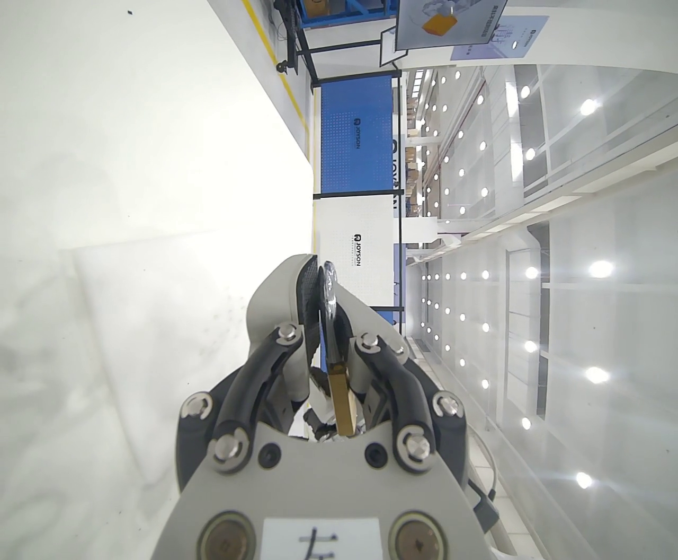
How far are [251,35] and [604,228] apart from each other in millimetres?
6101

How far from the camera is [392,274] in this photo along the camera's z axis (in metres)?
2.987

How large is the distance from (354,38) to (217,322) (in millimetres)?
3343

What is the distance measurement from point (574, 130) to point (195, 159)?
264.22 inches

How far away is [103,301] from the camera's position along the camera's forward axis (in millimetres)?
167

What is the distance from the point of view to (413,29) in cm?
191.5

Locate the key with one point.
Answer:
(330,278)

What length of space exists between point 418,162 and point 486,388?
674.9cm

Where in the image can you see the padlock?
[339,397]

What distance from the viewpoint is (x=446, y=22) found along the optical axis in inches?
72.41

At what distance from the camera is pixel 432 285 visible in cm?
823.0

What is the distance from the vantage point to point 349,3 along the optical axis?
2.154 meters

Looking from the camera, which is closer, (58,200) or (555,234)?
(58,200)

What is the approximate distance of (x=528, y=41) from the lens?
2381 mm

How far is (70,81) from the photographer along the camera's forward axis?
133mm

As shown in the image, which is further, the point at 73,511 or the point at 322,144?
the point at 322,144

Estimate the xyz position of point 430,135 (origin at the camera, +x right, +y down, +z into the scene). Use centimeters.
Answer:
(307.5, -441.7, 758.9)

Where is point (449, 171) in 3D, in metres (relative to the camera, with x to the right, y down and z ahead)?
(3.613, -3.276, 7.495)

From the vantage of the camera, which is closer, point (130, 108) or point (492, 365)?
point (130, 108)
